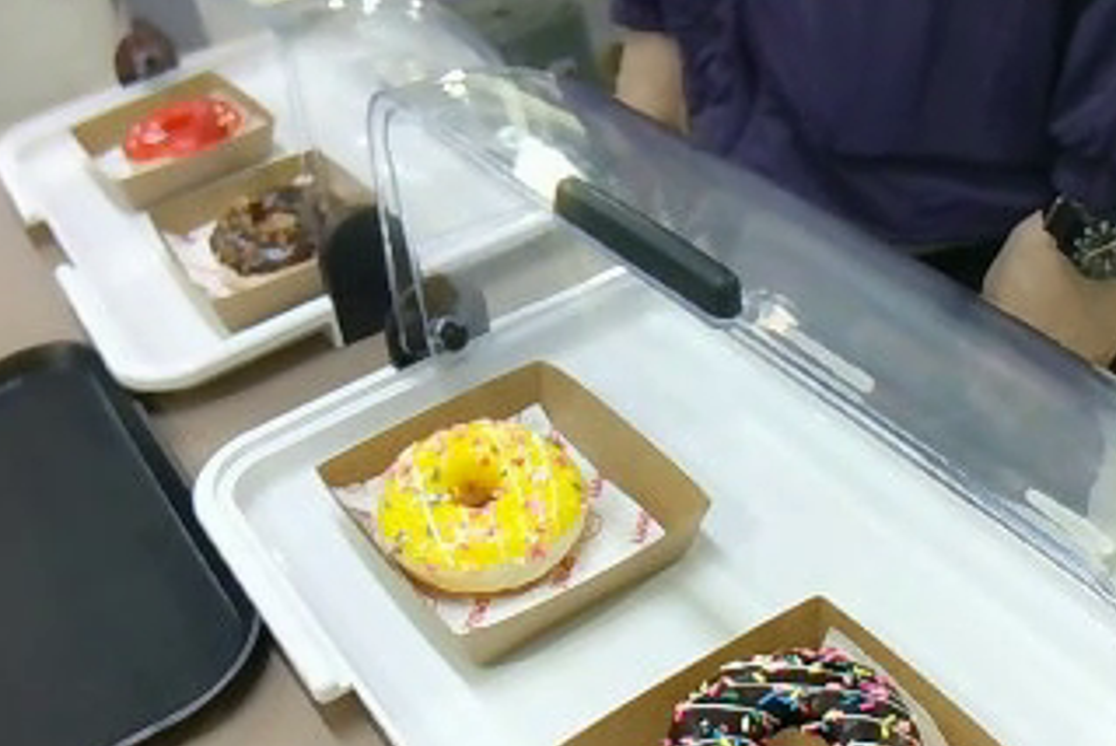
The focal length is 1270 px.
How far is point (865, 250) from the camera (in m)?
0.417
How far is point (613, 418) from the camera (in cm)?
58.9
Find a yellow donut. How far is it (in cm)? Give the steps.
Pixel: (484, 502)
Endpoints: (376, 507), (585, 507)
Size in pixels = 585 - 376 = 209 px
Real size ~ 9.4 cm
Depth = focal length * real size / size in pixels = 1270 * 9.4 / 209 = 57.1 cm
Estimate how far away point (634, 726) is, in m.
0.466
